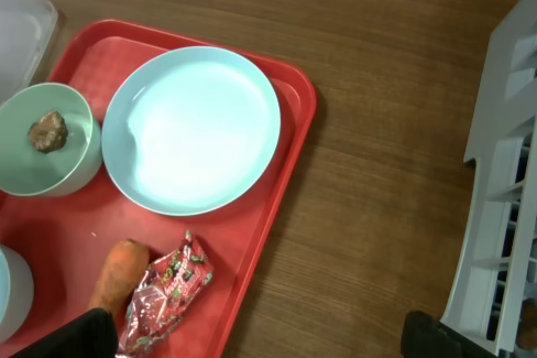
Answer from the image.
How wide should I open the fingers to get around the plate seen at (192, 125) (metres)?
About 0.185 metres.
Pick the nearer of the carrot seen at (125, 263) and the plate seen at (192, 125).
It's the carrot.
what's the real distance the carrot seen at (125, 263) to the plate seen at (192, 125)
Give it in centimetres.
About 15.7 centimetres apart.
